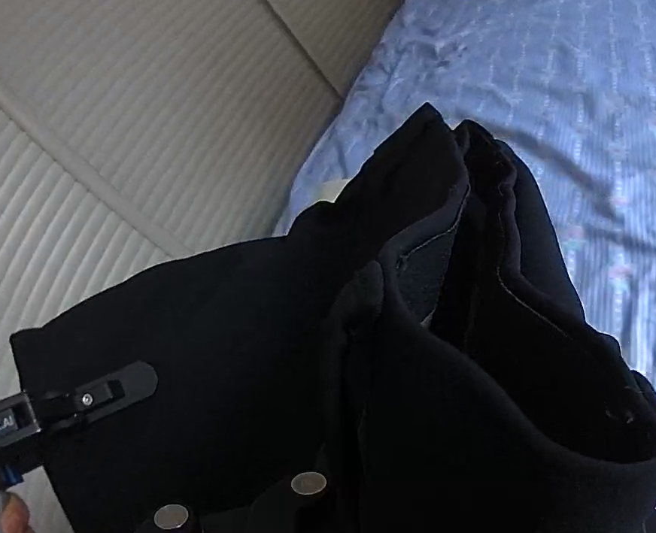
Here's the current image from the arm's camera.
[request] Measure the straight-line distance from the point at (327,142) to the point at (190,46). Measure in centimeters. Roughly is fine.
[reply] 70 centimetres
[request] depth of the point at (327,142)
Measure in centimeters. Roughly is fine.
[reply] 88 centimetres
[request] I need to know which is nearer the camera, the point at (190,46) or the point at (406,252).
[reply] the point at (406,252)
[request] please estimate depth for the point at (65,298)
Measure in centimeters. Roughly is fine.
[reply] 96 centimetres
